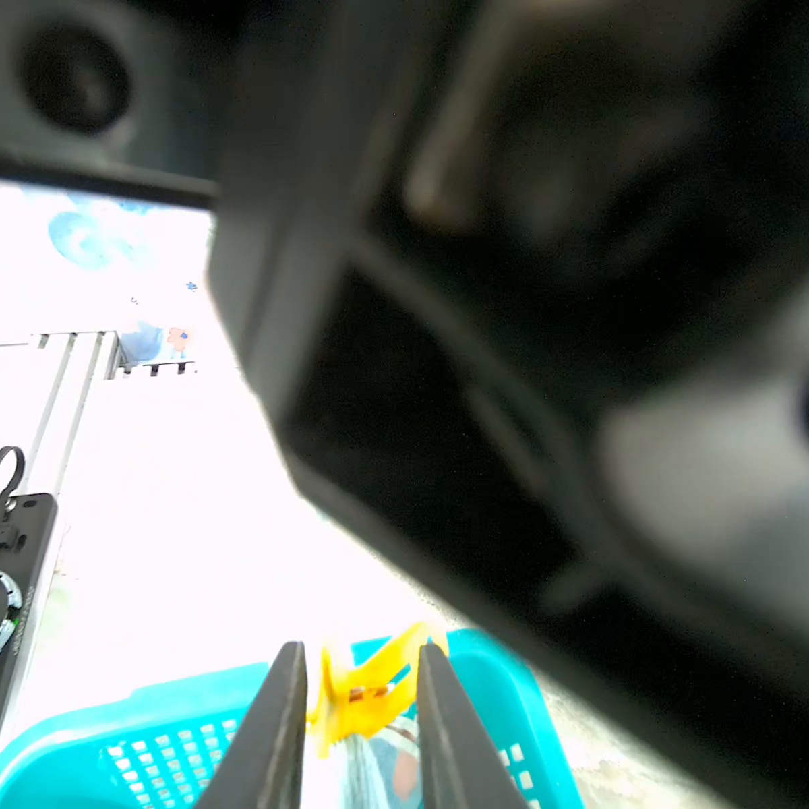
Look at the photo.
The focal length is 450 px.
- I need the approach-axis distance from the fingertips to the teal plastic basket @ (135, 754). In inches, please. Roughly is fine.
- about 3 inches
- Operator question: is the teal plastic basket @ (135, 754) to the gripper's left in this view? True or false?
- true
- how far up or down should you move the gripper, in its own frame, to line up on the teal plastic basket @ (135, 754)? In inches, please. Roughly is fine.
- down: 6 inches
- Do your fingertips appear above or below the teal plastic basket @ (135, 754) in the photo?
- above
